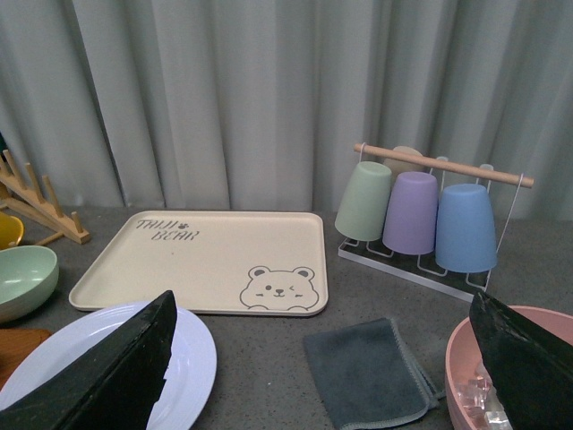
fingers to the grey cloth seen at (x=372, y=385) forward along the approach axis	17.2 cm
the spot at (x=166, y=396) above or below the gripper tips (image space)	Below
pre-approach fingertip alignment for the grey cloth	Right 8.6 cm; down 28.5 cm
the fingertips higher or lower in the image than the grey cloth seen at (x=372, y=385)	Higher
